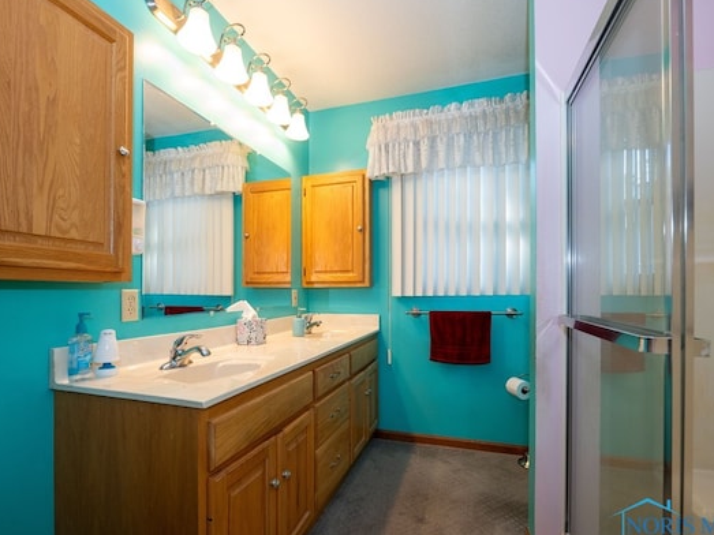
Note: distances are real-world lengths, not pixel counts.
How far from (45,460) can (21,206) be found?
30.4 inches

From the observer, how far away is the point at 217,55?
1664 millimetres

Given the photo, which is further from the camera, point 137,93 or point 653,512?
point 137,93

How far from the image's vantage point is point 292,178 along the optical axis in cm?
256

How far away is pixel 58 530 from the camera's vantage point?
3.24 ft

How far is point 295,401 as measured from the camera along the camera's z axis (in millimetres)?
1334

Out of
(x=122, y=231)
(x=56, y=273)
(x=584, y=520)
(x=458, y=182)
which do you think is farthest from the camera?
(x=458, y=182)

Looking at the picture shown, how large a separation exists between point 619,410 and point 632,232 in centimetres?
51

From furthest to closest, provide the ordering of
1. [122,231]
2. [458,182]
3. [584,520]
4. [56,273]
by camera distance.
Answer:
[458,182] → [584,520] → [122,231] → [56,273]

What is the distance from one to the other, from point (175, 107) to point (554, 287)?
5.68ft

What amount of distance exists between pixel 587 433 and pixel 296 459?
1031 millimetres

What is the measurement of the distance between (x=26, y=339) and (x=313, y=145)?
2286 millimetres

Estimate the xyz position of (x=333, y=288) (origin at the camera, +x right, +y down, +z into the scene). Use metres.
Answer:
(-0.19, 0.16, 2.73)

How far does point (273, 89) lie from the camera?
2174 mm

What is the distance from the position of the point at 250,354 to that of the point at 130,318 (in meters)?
0.54

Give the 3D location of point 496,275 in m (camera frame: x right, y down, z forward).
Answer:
(0.91, 0.05, 2.43)

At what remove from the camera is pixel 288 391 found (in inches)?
50.6

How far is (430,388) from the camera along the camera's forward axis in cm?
254

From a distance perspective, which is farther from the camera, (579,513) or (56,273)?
(579,513)

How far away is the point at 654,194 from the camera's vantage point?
906mm

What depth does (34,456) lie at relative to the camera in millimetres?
945

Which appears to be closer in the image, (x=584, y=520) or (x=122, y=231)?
(x=122, y=231)

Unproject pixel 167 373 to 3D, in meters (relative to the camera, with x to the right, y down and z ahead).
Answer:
(-0.69, 0.38, 1.22)
